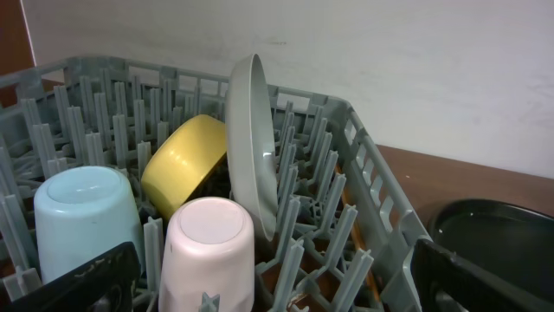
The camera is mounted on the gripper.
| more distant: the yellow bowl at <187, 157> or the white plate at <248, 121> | yellow bowl |
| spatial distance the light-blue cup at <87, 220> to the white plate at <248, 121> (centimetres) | 13 |
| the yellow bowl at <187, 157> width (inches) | 2 |
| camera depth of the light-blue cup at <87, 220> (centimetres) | 18 |
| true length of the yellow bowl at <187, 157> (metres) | 0.10 |
